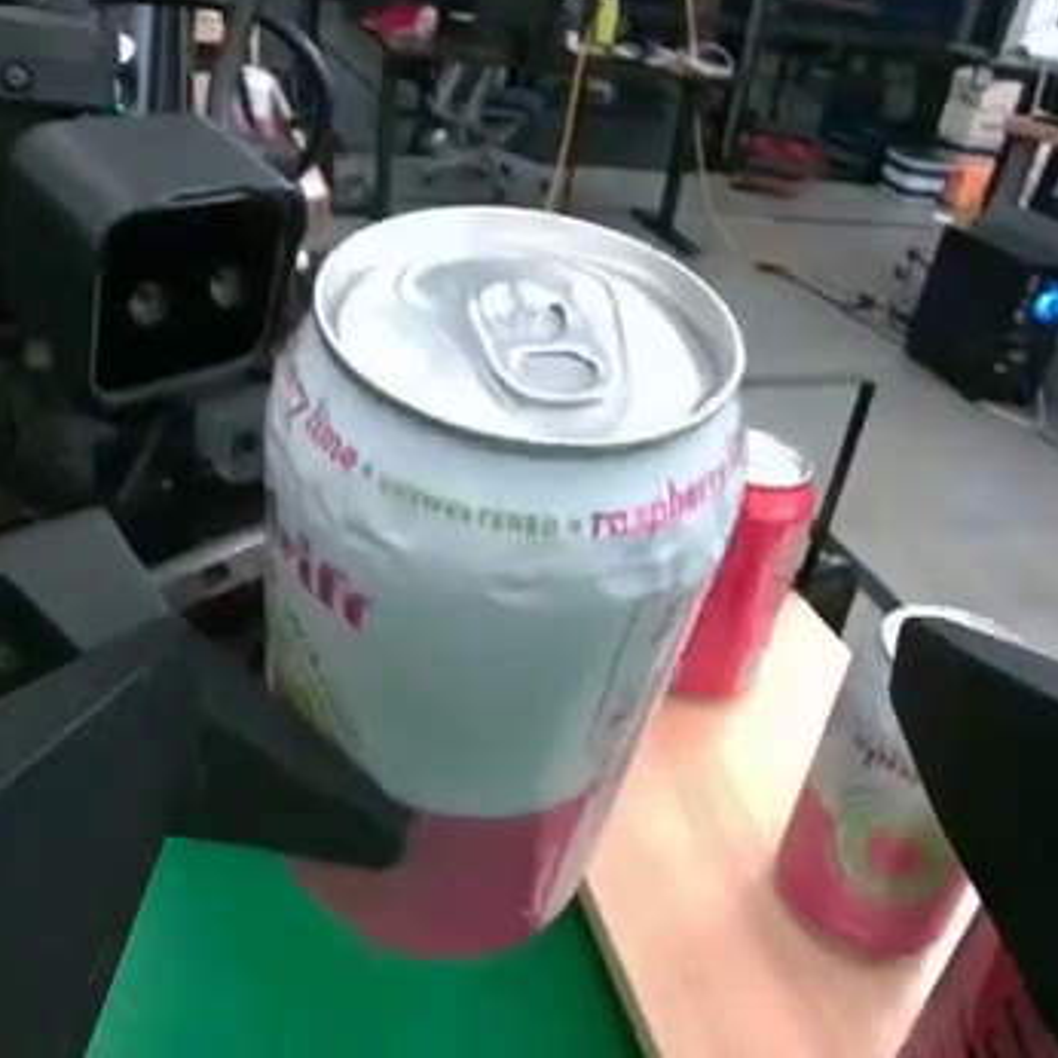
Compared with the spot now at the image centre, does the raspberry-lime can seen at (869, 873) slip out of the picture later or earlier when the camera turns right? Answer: later
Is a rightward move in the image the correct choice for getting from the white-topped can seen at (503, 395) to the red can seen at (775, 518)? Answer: yes
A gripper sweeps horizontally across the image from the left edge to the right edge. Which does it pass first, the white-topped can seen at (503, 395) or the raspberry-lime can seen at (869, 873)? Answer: the white-topped can
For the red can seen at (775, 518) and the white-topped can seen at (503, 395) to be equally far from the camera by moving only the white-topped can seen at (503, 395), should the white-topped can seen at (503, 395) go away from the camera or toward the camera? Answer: away from the camera
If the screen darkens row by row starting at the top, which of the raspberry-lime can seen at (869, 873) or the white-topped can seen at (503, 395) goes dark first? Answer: the white-topped can
